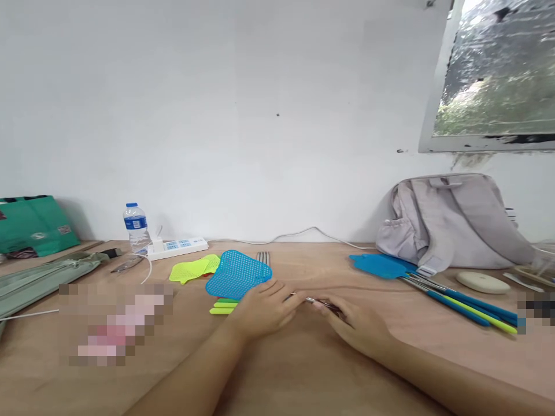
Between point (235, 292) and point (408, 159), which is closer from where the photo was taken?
point (235, 292)

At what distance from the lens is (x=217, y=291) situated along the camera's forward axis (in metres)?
0.301

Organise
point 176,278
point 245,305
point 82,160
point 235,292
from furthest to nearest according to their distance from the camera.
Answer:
point 82,160
point 176,278
point 235,292
point 245,305

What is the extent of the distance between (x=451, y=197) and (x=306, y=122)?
0.562m

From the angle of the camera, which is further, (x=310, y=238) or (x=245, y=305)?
(x=310, y=238)

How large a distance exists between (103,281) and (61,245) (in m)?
0.398

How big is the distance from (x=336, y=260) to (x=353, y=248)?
137 millimetres

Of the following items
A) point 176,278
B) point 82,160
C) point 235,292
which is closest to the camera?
point 235,292

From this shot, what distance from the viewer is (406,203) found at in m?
0.659

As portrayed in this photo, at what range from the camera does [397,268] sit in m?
0.555

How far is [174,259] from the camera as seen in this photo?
0.560 metres

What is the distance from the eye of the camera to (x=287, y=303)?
282mm

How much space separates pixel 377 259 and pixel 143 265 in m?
0.727

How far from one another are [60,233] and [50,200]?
17.2 cm

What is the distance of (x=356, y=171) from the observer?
2.316 ft

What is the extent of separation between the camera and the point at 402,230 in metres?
0.618

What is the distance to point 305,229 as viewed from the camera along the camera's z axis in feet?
2.415

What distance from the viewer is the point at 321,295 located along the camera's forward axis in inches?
12.86

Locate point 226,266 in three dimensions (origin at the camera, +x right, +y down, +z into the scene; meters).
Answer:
(-0.089, 0.136, 0.311)

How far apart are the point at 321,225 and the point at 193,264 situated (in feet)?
1.600

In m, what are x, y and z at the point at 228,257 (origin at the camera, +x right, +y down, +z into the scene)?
(-0.088, 0.115, 0.316)

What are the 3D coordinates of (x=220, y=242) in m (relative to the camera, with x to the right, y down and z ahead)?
(-0.227, 0.180, 0.701)
